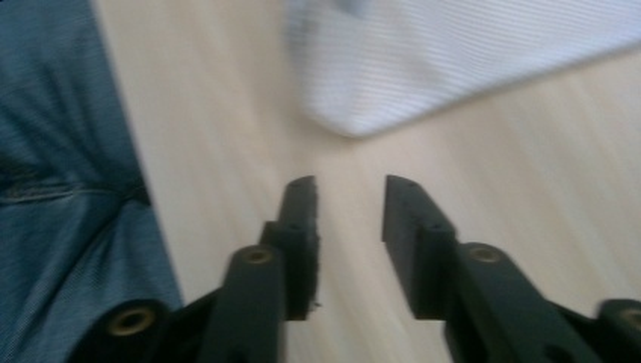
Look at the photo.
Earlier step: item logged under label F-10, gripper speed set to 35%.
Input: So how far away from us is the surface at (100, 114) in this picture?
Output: 0.248 m
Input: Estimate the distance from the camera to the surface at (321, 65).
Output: 0.181 m
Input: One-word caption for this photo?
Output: Gripper
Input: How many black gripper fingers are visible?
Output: Two fingers
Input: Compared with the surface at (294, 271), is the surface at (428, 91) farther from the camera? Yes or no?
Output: yes
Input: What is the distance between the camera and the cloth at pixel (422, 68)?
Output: 0.180 m
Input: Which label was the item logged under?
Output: Label F-10
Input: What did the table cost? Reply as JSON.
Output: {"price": null, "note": "can't tell from the photo"}
